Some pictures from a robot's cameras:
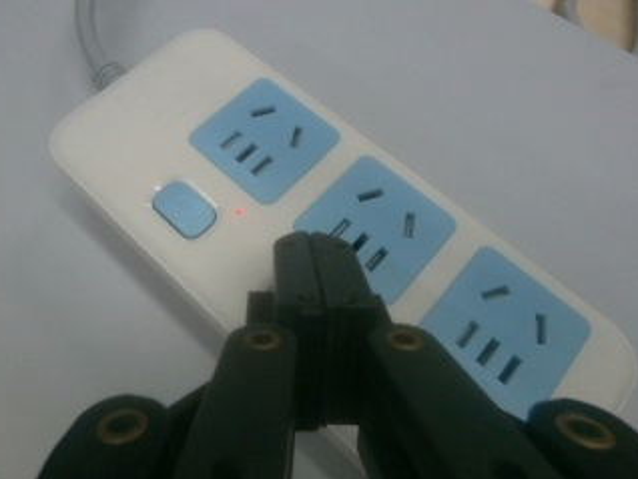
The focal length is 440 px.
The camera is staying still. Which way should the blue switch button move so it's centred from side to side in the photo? right
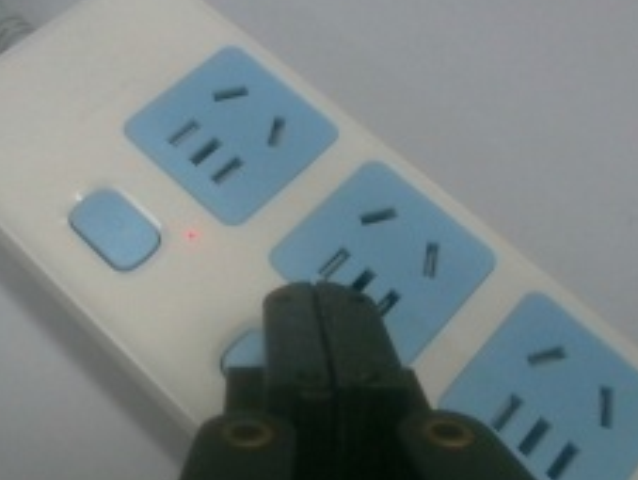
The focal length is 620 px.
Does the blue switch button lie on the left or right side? left
